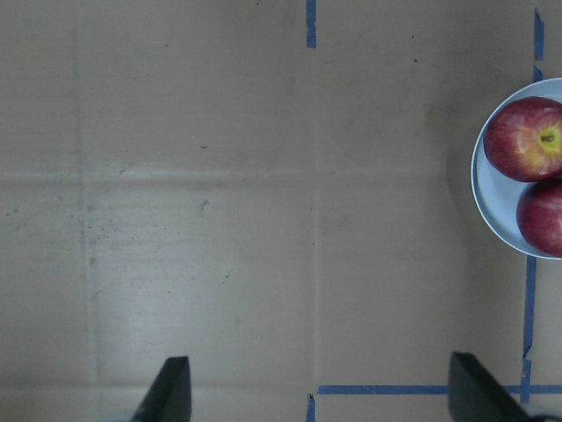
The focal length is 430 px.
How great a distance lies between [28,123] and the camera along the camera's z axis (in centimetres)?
45.8

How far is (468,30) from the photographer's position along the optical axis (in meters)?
0.436

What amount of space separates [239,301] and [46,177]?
249mm

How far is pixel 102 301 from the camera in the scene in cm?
47.2

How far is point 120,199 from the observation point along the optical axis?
1.515 ft

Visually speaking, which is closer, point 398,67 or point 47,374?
point 398,67

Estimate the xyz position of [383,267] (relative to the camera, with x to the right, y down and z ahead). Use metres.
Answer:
(0.111, 0.062, 0.460)

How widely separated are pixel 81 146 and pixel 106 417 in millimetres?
306

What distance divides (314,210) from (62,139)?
28.1 centimetres

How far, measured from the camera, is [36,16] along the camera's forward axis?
0.447 metres

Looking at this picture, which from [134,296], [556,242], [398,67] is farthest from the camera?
[134,296]

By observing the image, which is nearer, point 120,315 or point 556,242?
point 556,242

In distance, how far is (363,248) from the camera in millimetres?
459

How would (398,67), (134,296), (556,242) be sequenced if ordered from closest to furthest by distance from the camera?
(556,242), (398,67), (134,296)

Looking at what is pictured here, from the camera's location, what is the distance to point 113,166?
0.459m

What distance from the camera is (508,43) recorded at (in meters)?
0.436

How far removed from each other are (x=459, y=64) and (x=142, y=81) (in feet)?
1.091

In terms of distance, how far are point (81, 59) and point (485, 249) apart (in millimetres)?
475

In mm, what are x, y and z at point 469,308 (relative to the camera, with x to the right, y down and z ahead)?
(205, 107, 461)

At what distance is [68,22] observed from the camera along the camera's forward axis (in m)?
0.447

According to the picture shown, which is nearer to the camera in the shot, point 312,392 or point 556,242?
point 556,242

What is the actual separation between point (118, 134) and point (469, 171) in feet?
1.231

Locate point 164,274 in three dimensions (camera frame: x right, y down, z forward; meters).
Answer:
(-0.128, 0.069, 0.468)
